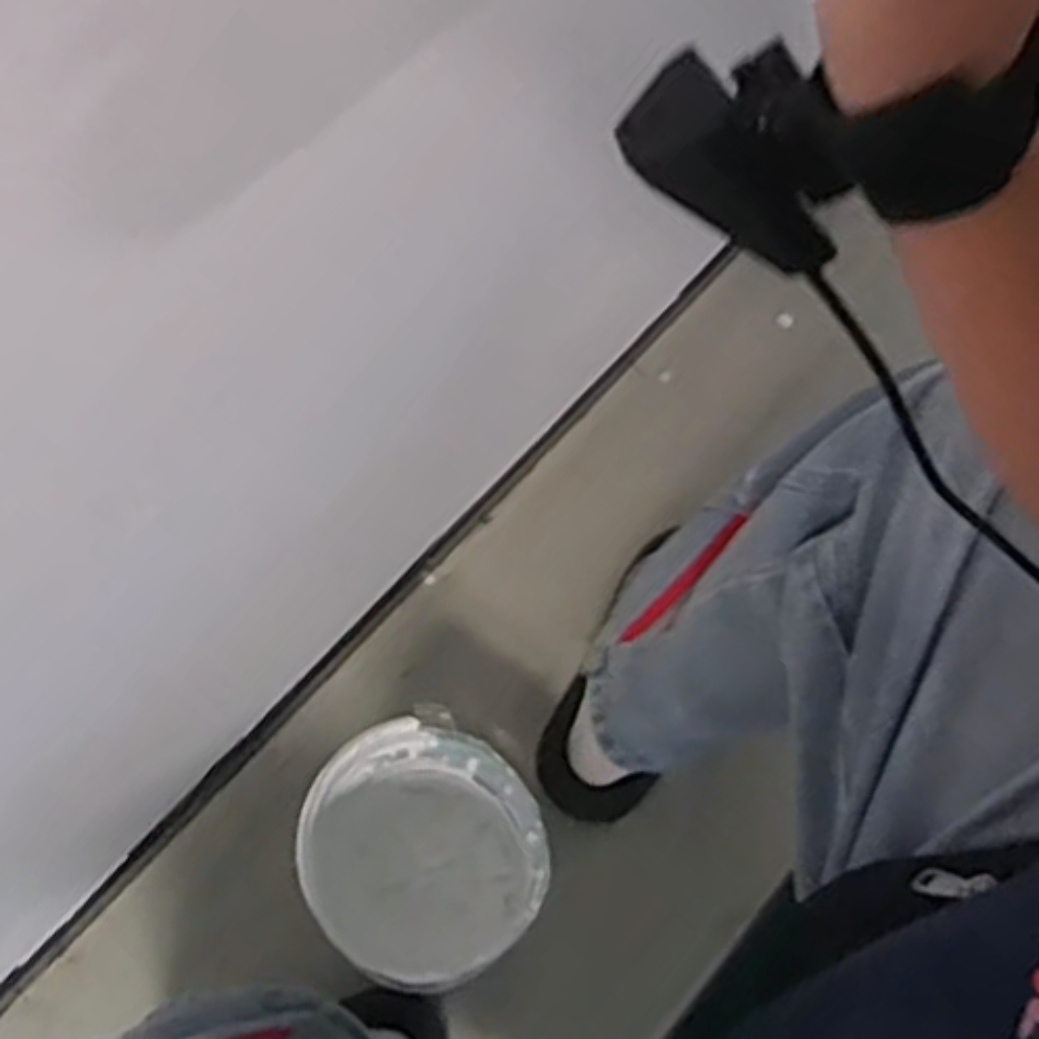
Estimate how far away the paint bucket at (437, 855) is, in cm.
84.0
